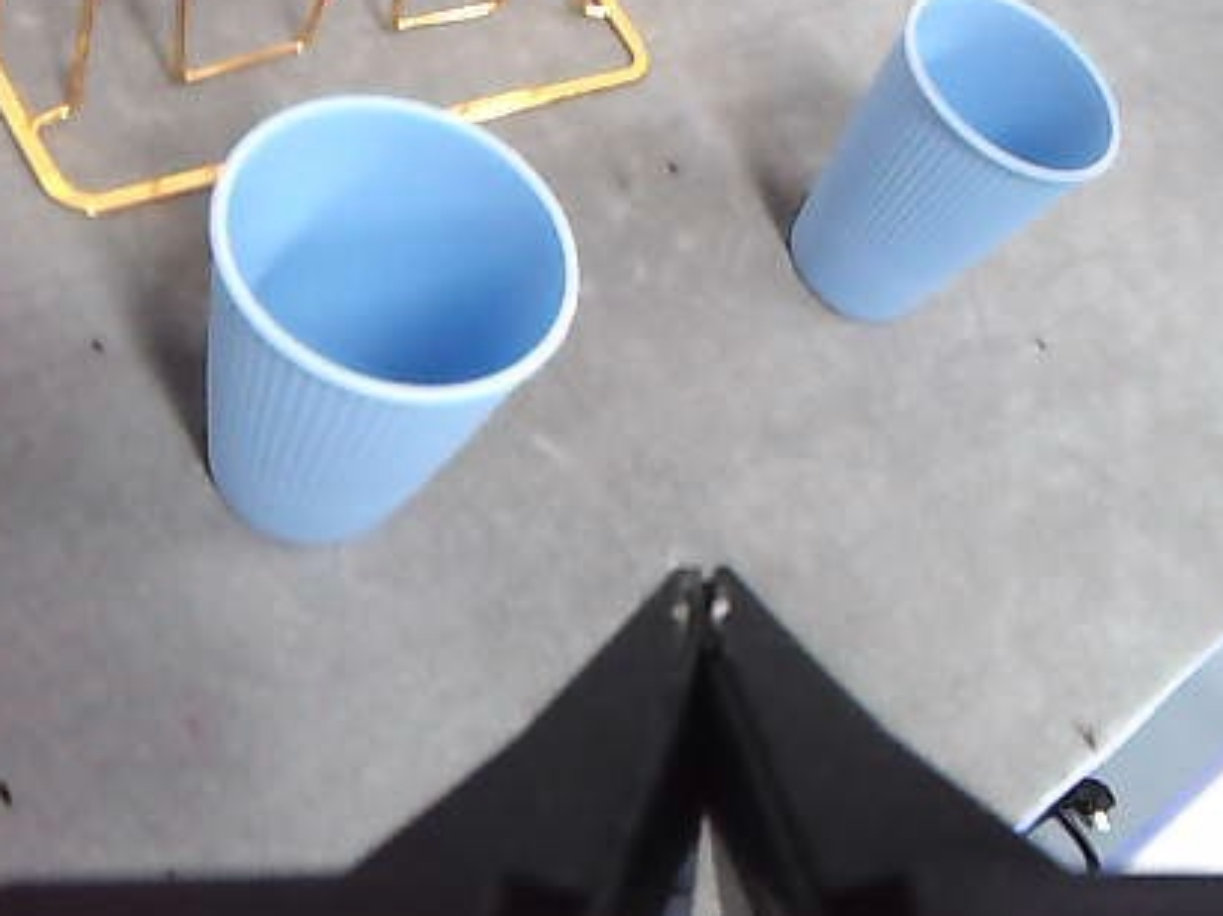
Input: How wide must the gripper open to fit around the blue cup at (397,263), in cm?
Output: Best guess: 7.8 cm.
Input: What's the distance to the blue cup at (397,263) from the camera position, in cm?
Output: Somewhere near 35.9 cm.
